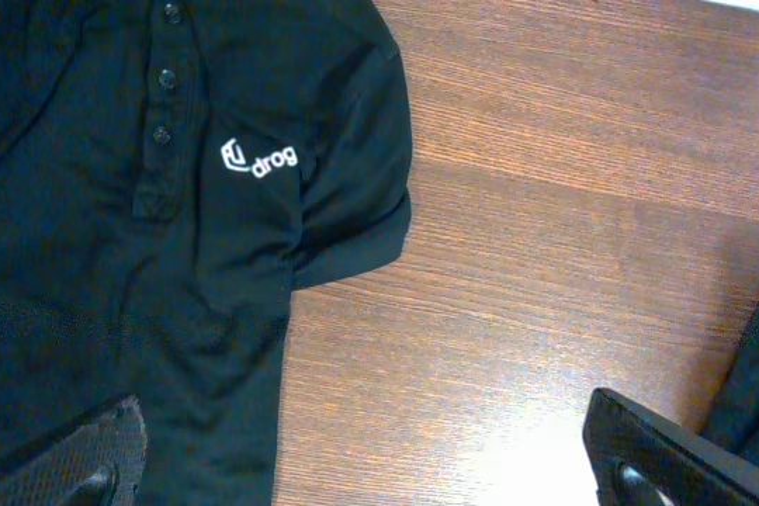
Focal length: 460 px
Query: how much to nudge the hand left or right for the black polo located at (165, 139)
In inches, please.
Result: Left 5.0 inches.
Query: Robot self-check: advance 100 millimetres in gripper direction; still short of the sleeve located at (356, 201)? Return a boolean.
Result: True
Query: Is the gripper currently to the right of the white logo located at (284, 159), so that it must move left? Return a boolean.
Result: True
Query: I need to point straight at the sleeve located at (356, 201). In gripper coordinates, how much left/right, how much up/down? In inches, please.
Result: Left 0.3 inches; down 1.1 inches.
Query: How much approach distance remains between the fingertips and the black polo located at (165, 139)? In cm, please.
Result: Approx. 21.8 centimetres.
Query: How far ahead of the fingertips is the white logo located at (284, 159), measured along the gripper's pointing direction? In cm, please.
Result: Approx. 21.2 centimetres.
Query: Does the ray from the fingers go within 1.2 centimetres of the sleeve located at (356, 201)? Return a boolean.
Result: False
